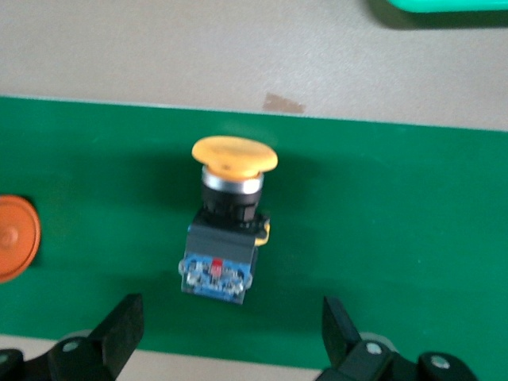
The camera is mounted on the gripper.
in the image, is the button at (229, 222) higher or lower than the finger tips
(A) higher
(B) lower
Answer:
(A)
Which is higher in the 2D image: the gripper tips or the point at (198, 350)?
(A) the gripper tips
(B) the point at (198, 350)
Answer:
(A)
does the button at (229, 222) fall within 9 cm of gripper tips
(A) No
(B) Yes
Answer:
(B)
